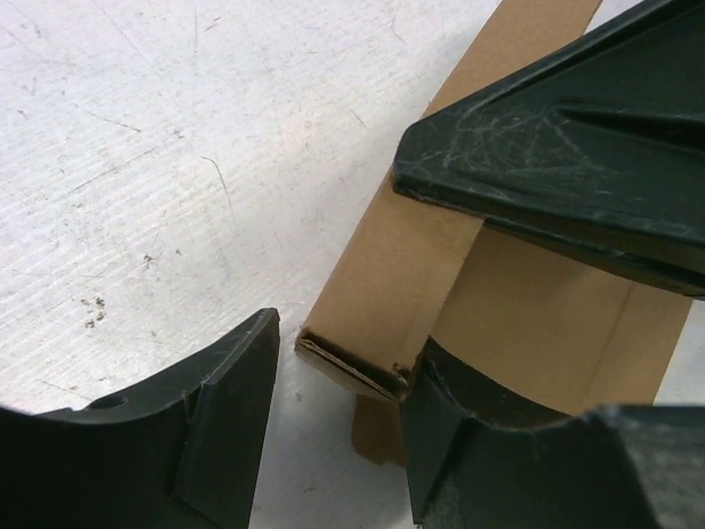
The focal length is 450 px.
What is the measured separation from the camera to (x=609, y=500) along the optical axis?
3.2 centimetres

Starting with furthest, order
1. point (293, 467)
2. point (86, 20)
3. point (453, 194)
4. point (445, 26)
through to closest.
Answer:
point (445, 26)
point (86, 20)
point (293, 467)
point (453, 194)

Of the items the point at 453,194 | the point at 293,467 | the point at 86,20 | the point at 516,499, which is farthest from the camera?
the point at 86,20

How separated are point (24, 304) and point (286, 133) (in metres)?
0.122

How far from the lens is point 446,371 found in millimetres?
94

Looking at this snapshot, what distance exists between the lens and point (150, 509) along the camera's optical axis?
0.206 ft

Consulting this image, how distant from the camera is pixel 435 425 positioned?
7.4 centimetres

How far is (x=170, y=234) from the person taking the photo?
0.175 m

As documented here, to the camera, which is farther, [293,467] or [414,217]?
[293,467]

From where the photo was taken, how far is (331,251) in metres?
0.182

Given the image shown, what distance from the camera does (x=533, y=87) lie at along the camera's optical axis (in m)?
0.103

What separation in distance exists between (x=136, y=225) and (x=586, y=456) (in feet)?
0.582

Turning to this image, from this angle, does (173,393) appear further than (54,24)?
No

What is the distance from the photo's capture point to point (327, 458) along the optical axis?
0.520ft

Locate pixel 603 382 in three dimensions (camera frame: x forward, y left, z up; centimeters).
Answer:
(17.5, -10.0, -4.7)

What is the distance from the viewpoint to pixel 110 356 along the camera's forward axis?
0.521 ft

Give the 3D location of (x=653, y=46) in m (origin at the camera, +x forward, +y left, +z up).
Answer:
(0.094, -0.063, 0.046)

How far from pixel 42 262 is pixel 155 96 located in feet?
0.275

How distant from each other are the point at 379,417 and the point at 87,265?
4.91 inches

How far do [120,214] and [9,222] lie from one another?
4.1cm

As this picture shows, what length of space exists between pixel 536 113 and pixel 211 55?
16.0 centimetres

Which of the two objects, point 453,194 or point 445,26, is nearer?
point 453,194

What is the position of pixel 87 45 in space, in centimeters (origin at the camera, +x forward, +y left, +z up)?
(19.6, 11.8, 9.7)
